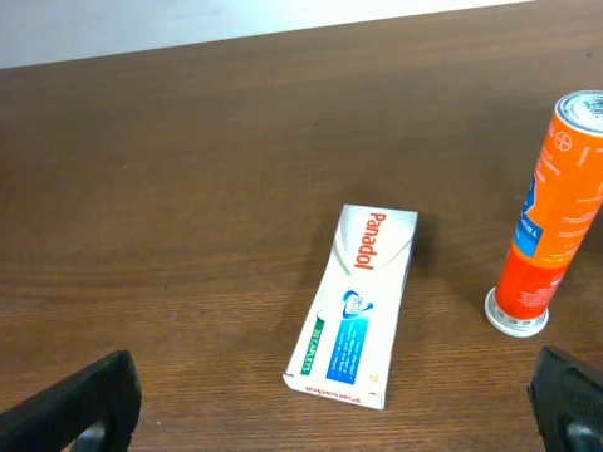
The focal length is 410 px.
Input: Turning the photo upside down by spinning it 180 degrees, on which side would the white cap at [520, 328] appear, left or right?
Output: left
Input: Which side, left or right, should the arm veer to avoid clipping the white cap at [520, 328]?
Output: left
